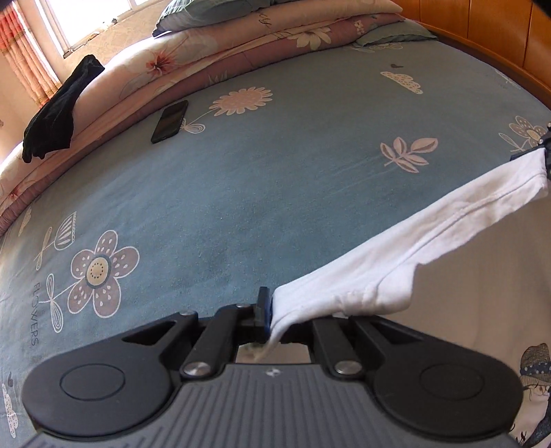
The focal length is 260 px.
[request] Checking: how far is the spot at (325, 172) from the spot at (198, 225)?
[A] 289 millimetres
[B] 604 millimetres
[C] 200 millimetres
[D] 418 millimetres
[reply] [C]
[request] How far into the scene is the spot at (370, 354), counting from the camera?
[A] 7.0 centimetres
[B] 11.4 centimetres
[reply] [A]
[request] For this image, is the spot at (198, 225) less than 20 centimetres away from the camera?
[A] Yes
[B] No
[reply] [B]
